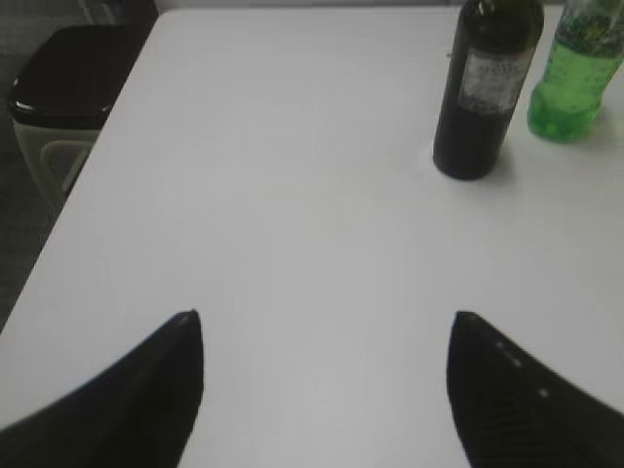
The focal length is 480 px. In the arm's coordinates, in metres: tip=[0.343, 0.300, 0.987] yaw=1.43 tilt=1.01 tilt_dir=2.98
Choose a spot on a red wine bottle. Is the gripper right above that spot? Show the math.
Red wine bottle: at (499, 31)
Going straight down, the gripper lands: below the image
Gap right in the image: about 0.126 m
Gap up in the image: about 0.264 m
Image right, in the arm's axes = (cos(yaw), sin(yaw)) = (cos(1.43), sin(1.43)) = (0.140, 0.990)
Image up, in the arm's axes = (-sin(yaw), cos(yaw)) = (-0.990, 0.140)
Move = gap right * image right + gap up * image up = 0.126 * (0.140, 0.990) + 0.264 * (-0.990, 0.140) = (-0.244, 0.162) m
Goal = tip + move = (0.343, 0.300) + (-0.244, 0.162) = (0.099, 0.462) m
Length of the move = sqrt((-0.244)^2 + 0.162^2) = 0.293 m
Lined up (within 0.02 m)? 0.293 >= 0.02, so no
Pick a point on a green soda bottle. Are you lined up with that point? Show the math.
Green soda bottle: at (588, 44)
Going straight down, the gripper lands: below the image
Gap right in the image: about 0.217 m
Gap up in the image: about 0.302 m
Image right, in the arm's axes = (cos(yaw), sin(yaw)) = (cos(1.43), sin(1.43)) = (0.140, 0.990)
Image up, in the arm's axes = (-sin(yaw), cos(yaw)) = (-0.990, 0.140)
Move = gap right * image right + gap up * image up = 0.217 * (0.140, 0.990) + 0.302 * (-0.990, 0.140) = (-0.269, 0.257) m
Goal = tip + move = (0.343, 0.300) + (-0.269, 0.257) = (0.074, 0.557) m
Length of the move = sqrt((-0.269)^2 + 0.257^2) = 0.372 m
Lined up (within 0.02 m)? 0.372 >= 0.02, so no
